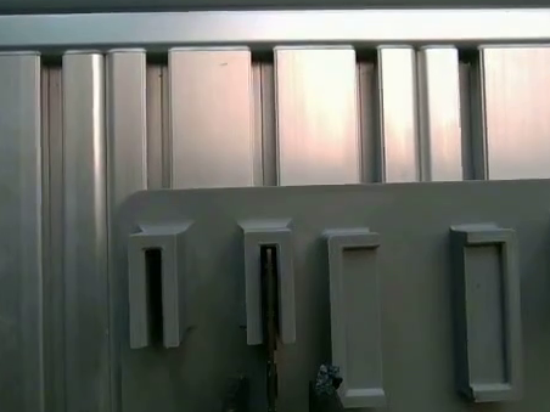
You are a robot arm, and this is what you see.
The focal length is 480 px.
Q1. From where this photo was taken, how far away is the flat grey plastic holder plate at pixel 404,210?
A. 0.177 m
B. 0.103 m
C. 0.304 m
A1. A. 0.177 m

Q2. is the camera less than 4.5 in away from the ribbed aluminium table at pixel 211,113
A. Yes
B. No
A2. B. No

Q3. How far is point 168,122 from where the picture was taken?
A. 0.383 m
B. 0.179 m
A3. B. 0.179 m

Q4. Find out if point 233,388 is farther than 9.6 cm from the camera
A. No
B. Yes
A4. B. Yes

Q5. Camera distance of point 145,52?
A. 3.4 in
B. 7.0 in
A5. B. 7.0 in

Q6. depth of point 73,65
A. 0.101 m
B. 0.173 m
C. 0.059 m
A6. B. 0.173 m

